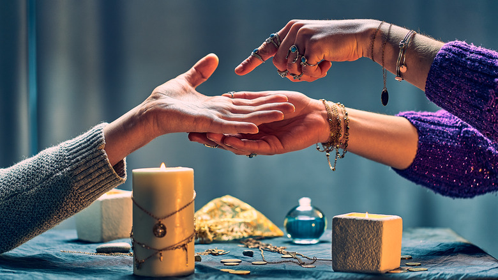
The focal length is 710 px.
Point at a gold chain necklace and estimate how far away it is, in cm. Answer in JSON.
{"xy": [281, 251], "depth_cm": 86.1}
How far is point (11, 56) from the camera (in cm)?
120.3
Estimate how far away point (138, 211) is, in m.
0.72
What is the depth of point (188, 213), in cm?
73.3
